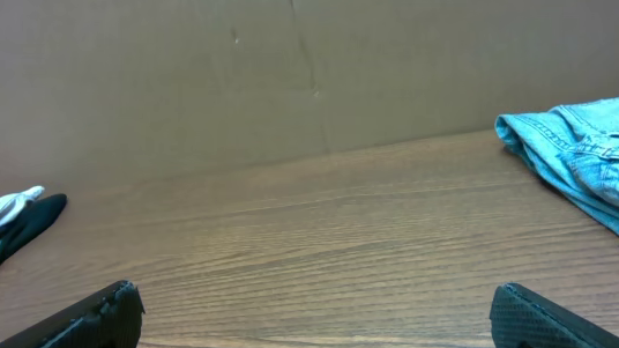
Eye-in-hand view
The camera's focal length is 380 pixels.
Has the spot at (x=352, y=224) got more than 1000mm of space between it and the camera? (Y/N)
N.
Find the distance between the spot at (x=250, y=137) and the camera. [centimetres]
The camera is 66.0cm from the spot at (x=250, y=137).
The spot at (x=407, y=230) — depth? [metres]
Its depth is about 0.412m.
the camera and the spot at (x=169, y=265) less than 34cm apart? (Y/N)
N.
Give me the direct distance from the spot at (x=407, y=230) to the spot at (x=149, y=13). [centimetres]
49.5cm or so.
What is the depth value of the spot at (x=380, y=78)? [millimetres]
Looks like 570mm.
